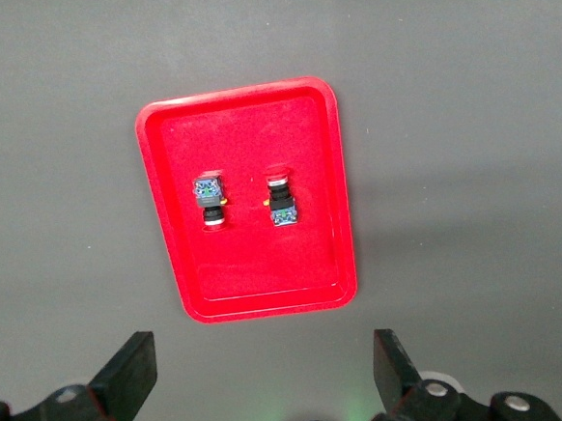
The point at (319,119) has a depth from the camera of 501 millimetres.
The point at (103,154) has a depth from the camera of 535 millimetres.
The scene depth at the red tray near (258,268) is 578 millimetres.
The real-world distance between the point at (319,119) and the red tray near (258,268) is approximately 241 millimetres.
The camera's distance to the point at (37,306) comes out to 615 millimetres.
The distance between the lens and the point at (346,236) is 533 millimetres.
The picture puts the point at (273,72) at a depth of 492 millimetres.
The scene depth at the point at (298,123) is 509 millimetres.
